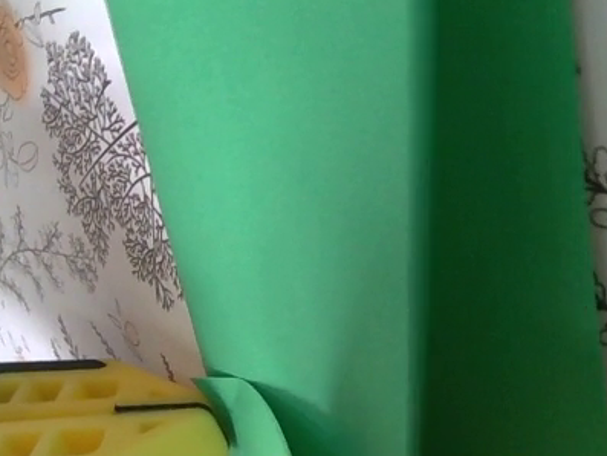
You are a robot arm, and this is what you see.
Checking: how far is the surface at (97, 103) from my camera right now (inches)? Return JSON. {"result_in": 5.7}
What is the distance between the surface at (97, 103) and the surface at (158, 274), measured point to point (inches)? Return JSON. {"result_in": 1.7}
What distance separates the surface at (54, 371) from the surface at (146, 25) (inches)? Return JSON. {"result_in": 3.5}
